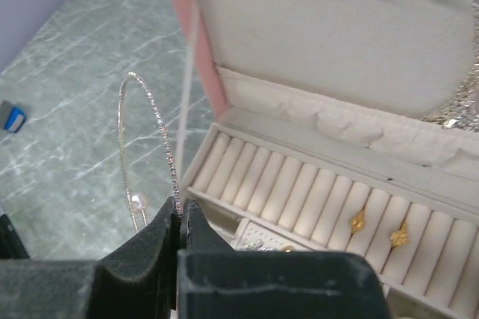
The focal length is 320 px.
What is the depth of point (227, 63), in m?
0.250
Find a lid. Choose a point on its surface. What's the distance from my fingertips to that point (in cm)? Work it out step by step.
Where the fingertips would meet: pixel (184, 207), depth: about 14.9 cm
Lid: pixel (369, 48), depth: about 17.4 cm
Forward = object depth - fingertip depth = 17.4 - 14.9 = 2.5 cm
Right of the fingertips: about 9.9 cm
Down from the fingertips: about -8.3 cm
Distance = sqrt(forward^2 + right^2 + down^2) = sqrt(2.5^2 + 9.9^2 + (-8.3)^2) = 13.2 cm
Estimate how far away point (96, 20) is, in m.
0.535
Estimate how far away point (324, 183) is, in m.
0.257
